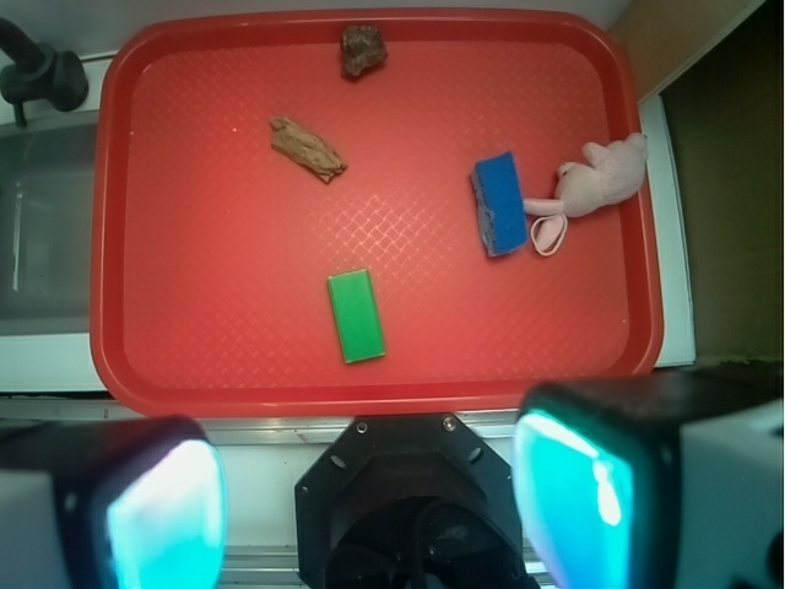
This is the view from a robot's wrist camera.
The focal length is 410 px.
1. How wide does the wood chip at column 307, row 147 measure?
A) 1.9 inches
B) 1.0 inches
B) 1.0 inches
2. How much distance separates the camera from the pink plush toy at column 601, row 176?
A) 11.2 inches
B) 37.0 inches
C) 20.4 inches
A) 11.2 inches
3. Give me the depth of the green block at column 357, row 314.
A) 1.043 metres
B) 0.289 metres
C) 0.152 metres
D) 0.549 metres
B) 0.289 metres
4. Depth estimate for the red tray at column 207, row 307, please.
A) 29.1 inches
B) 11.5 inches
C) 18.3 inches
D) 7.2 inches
B) 11.5 inches
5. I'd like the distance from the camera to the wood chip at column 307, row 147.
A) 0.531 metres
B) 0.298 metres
B) 0.298 metres
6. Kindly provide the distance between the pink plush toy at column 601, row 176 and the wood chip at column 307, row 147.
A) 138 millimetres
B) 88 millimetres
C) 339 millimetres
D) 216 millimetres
D) 216 millimetres
